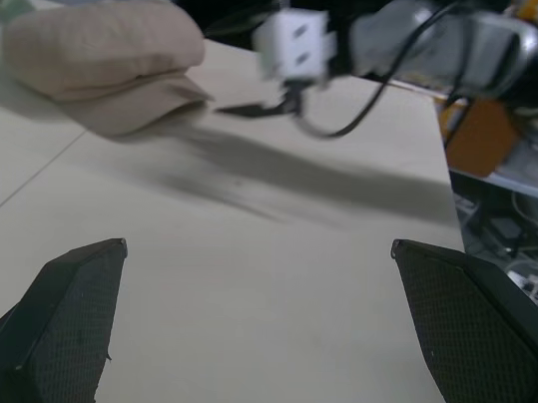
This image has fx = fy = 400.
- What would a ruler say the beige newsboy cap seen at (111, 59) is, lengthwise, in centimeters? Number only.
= 21.5
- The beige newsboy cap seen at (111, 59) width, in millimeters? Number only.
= 143
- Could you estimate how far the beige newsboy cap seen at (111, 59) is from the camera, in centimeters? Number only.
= 40.2
